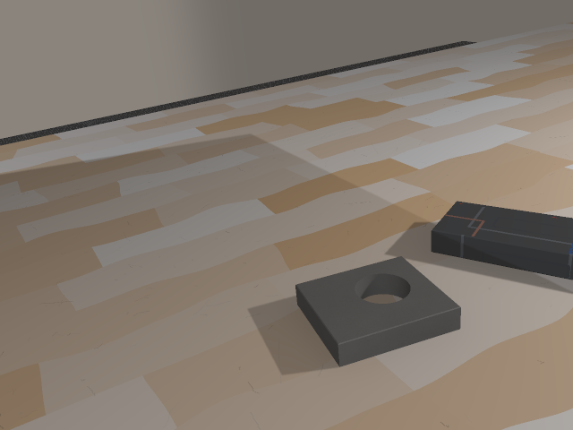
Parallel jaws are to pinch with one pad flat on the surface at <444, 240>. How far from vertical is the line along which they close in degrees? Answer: 90 degrees
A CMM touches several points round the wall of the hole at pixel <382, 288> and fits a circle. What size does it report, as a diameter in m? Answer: 0.033 m
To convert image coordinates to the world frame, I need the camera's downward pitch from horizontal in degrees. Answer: 25 degrees
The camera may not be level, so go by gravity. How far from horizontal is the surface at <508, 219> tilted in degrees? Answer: 0 degrees
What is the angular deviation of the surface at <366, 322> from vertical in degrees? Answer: 90 degrees
